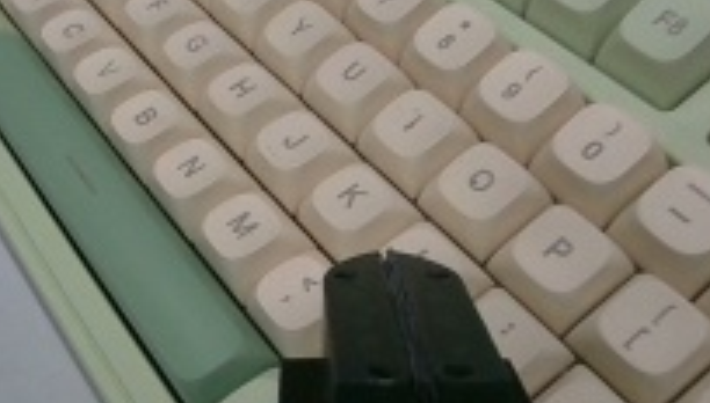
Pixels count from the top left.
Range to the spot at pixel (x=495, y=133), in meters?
It's 0.145 meters away.

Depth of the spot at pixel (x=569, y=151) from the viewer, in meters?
Close to 0.136 meters.

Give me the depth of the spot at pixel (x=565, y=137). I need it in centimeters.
Depth: 13.7 centimeters.

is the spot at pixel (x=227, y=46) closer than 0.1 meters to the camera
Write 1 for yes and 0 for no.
0

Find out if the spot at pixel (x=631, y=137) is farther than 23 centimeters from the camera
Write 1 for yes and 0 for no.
0

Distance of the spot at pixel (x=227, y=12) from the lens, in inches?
The camera is 7.0 inches from the spot at pixel (x=227, y=12).

